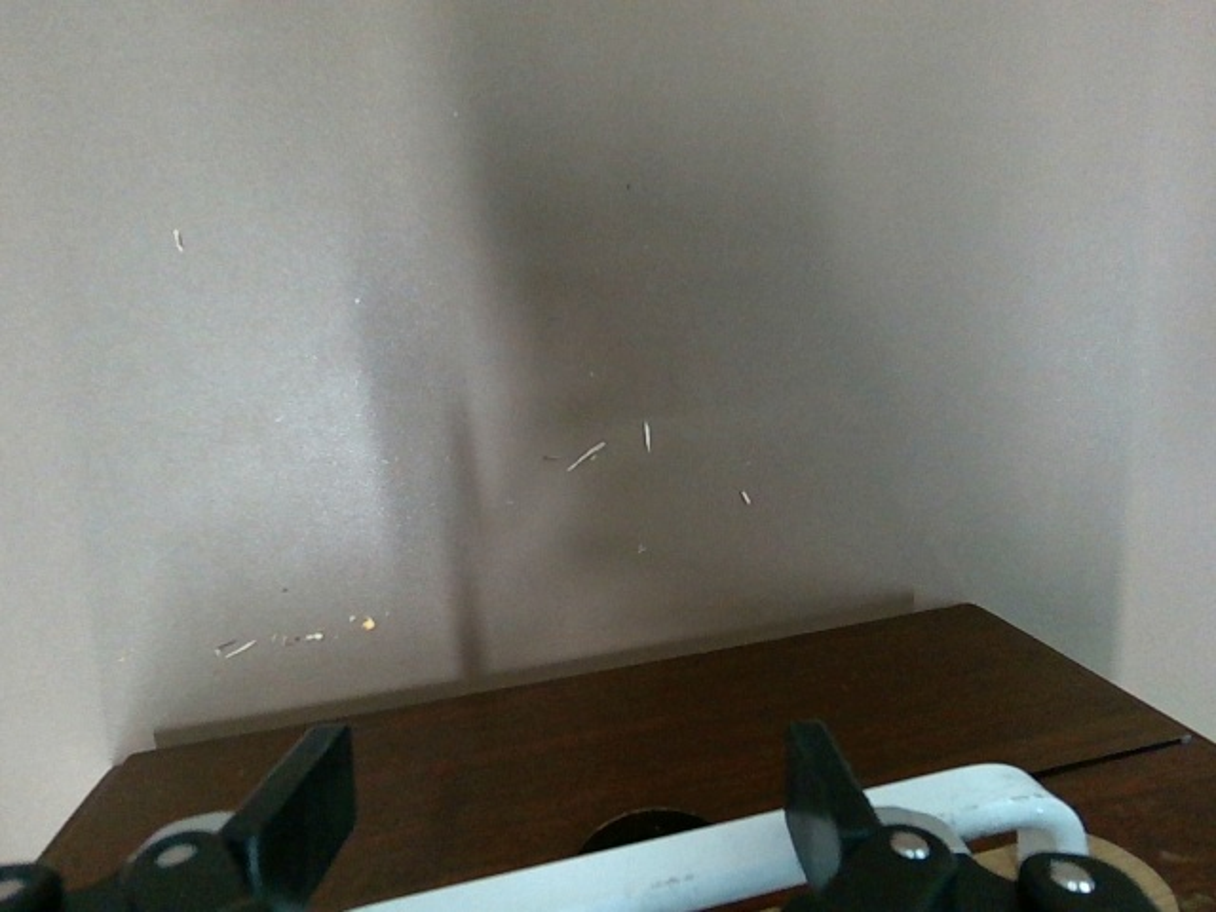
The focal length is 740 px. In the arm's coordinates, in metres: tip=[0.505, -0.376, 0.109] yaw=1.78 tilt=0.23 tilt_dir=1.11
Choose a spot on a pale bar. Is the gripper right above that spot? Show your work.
Pale bar: pixel (667, 865)
Where the gripper would land: (529, 561)
Offset right in the image ≈ 0.016 m
Offset up in the image ≈ -0.014 m
Image right, in the arm's axes = (cos(yaw), sin(yaw)) = (cos(1.78), sin(1.78)) = (-0.208, 0.978)
Image up, in the arm's axes = (-sin(yaw), cos(yaw)) = (-0.978, -0.208)
Move = offset right × image right + offset up × image up = 0.016 × (-0.208, 0.978) + (-0.014) × (-0.978, -0.208) = (0.010, 0.019) m
Goal = tip + move = (0.505, -0.376) + (0.010, 0.019) = (0.515, -0.357) m
Length of the move = √(0.010² + 0.019²) = 0.021 m
Lined up (within 0.02 m)? 0.021 ≥ 0.02, so no
